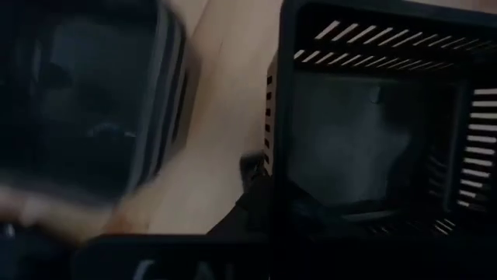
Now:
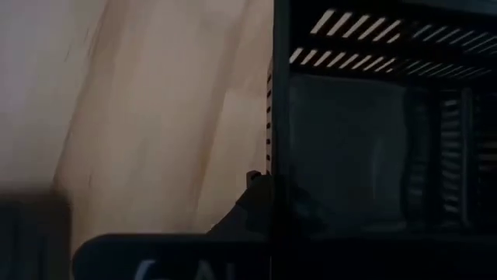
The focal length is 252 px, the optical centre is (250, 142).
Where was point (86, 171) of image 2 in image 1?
[220, 28]
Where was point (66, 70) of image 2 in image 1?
out of view
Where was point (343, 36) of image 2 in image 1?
moved
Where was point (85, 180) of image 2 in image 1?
[217, 37]
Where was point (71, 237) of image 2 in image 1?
[196, 86]
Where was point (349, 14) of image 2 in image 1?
moved
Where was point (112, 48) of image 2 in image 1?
out of view
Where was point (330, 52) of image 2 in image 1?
moved
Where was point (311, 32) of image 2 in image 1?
moved
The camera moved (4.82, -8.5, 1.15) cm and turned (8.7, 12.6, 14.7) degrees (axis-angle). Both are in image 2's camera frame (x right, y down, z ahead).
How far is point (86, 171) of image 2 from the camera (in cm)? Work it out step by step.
Same point in image 1: (220, 28)
Lens distortion: small
With the camera's turn undone = (220, 28) rotated by (-8.7, -12.6, -14.7) degrees = (141, 84)
Shift in y = 84 − 171 = -87 px
Pixels from centre = 84 − 142 = -58 px
Depth = (focal length × move down − pixels from centre × move ahead) ÷ shift = (252 × (-8.5) − (-58) × 1.15) ÷ (-87) = (-2142 − (-66.7)) ÷ (-87) = -2075.3 ÷ (-87) = 23.9 cm
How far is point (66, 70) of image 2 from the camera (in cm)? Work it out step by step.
Same point in image 1: out of view, so can't triangulate
Depth by eye ≈ 23.9 cm
